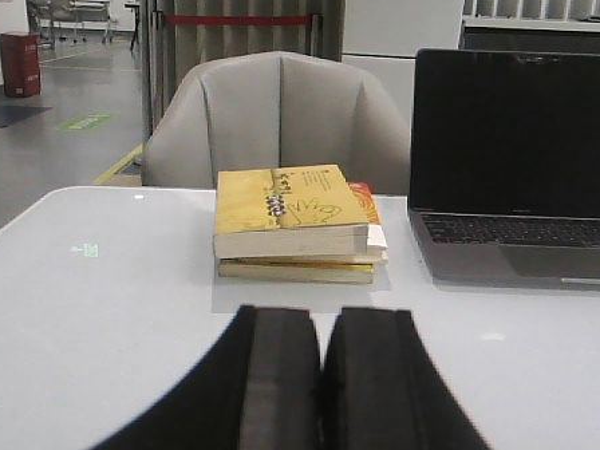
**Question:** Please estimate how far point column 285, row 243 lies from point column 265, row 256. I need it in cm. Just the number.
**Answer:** 2.7

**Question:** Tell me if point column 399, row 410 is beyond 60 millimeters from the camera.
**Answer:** Yes.

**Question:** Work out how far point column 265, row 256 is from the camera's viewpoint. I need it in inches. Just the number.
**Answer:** 24.6

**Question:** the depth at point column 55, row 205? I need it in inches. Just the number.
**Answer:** 33.7

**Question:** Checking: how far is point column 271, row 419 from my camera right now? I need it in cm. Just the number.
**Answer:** 8.5

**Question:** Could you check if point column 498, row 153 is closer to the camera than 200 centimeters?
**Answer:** Yes.

